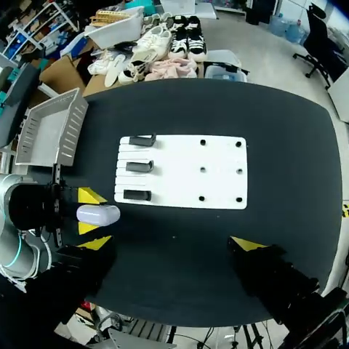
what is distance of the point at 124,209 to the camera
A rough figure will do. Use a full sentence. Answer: The point at 124,209 appears at a camera distance of 0.34 metres.
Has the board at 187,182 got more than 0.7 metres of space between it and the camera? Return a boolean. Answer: false
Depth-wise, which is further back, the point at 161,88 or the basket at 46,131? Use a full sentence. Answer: Between the point at 161,88 and the basket at 46,131, the one lying at greater depth is the basket at 46,131.
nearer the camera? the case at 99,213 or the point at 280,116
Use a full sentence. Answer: Of the case at 99,213 and the point at 280,116, nearest the camera position is the case at 99,213.
